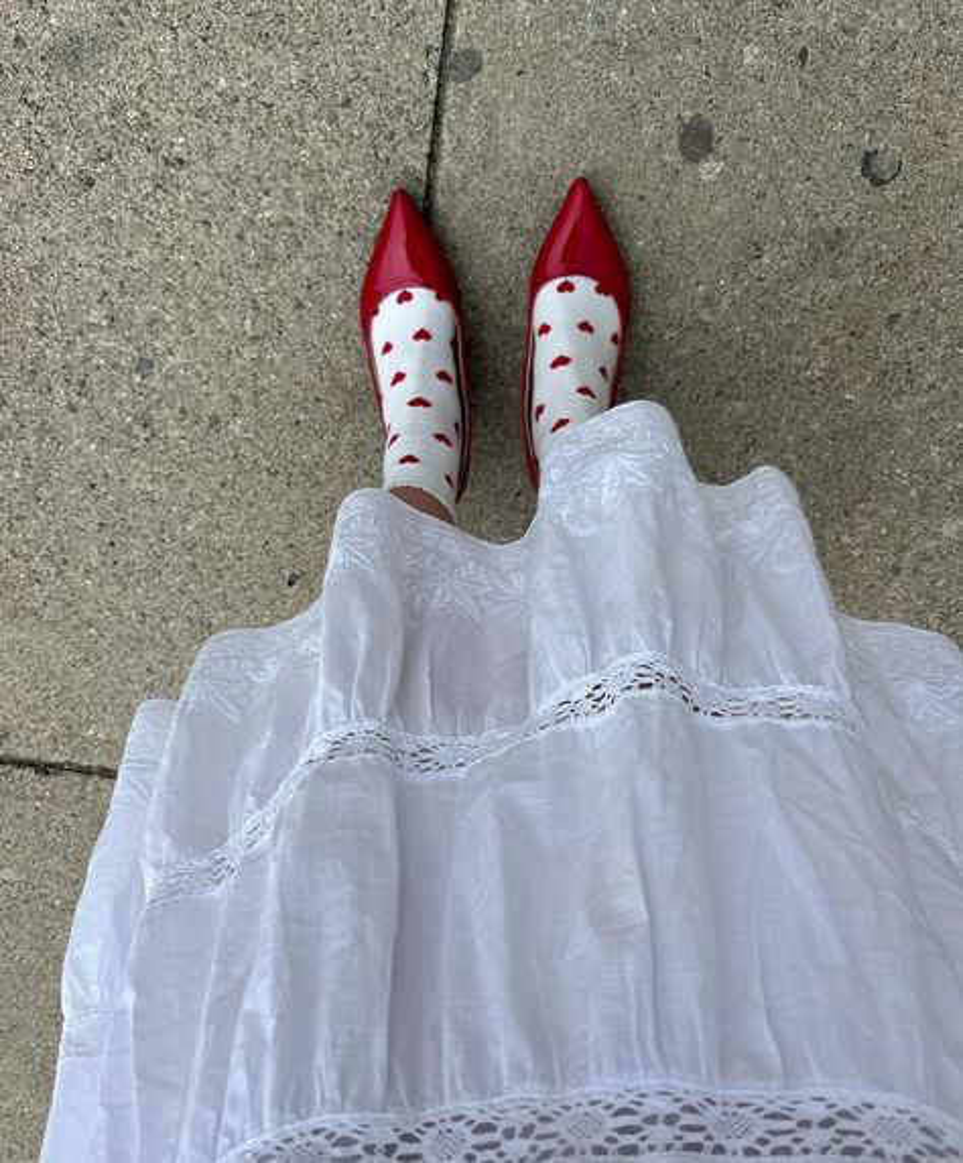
How broad is the red patent leather shoe @ (401, 271)?
=> 7 centimeters.
What is the depth value of the white sock @ (419, 391)?
=> 128 centimeters.
how far the red patent leather shoe @ (401, 271) from the white sock @ (419, 391)
=> 9 centimeters.
